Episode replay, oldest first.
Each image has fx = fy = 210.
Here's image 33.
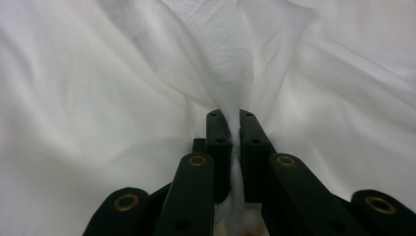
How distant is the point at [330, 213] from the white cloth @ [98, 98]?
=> About 16.8 cm
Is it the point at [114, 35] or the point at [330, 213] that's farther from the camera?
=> The point at [114, 35]
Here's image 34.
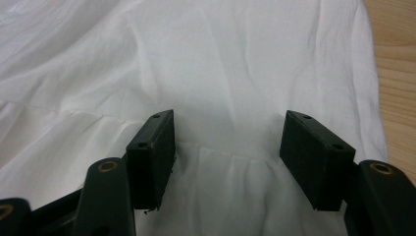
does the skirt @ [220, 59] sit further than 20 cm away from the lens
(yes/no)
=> No
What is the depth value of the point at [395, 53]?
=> About 15.2 cm
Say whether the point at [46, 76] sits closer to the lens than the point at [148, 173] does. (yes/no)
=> No
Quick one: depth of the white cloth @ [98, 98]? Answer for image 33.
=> About 16.7 cm
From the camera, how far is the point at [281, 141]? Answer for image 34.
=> About 10.5 cm
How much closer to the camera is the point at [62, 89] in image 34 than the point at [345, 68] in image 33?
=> 5.3 cm
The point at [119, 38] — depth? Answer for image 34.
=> About 16.0 cm
